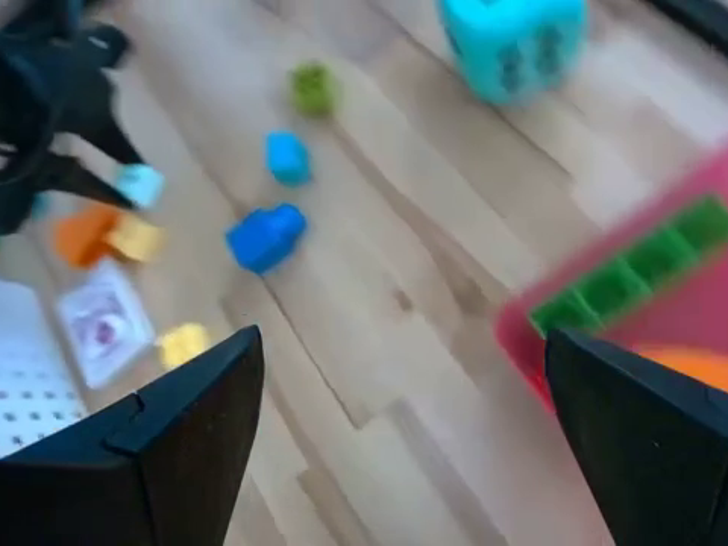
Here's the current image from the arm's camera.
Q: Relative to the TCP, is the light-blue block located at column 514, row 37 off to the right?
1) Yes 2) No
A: 1) Yes
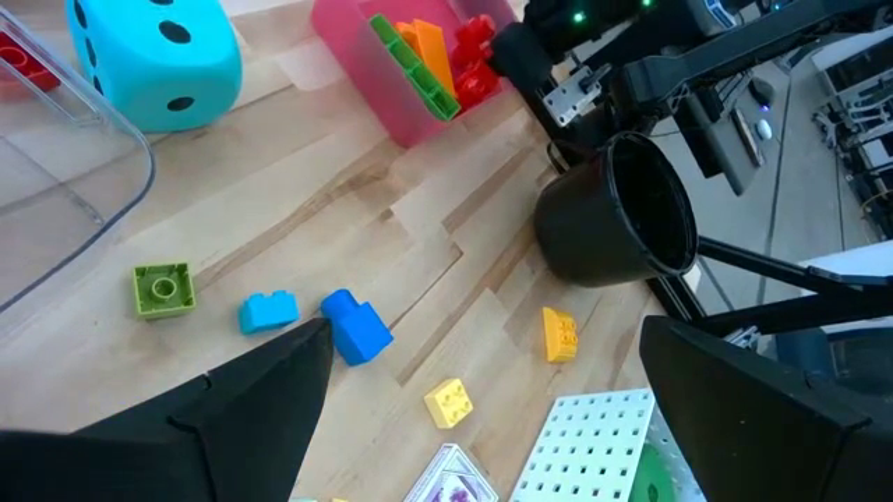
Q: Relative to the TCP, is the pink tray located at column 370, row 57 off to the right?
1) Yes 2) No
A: 2) No
